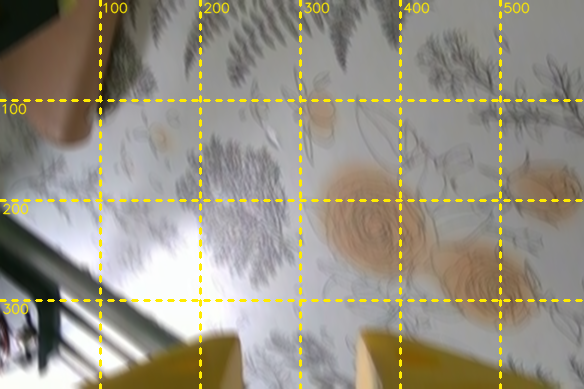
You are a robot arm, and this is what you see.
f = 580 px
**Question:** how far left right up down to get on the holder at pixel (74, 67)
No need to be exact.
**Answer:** 8 centimetres to the left / 0 centimetres up

